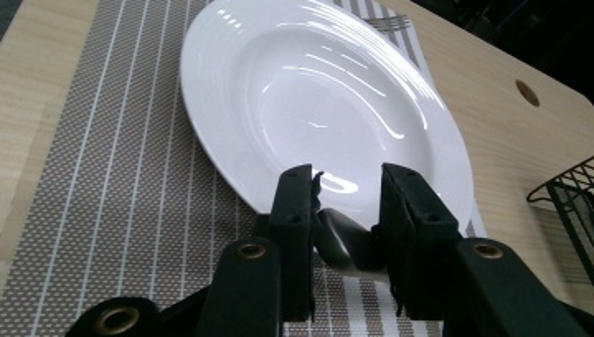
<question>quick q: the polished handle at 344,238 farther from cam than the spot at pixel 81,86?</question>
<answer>no</answer>
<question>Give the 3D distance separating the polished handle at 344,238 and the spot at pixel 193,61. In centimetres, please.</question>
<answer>Estimated: 14.1 centimetres.</answer>
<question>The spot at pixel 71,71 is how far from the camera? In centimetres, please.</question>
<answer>Around 19.6 centimetres.</answer>
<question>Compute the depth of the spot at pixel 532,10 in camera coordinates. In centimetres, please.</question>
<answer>217.5 centimetres.</answer>
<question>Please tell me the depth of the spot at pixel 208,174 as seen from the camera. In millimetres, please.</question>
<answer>The spot at pixel 208,174 sits about 201 millimetres away.</answer>
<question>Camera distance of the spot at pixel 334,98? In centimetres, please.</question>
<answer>The depth is 27.6 centimetres.</answer>
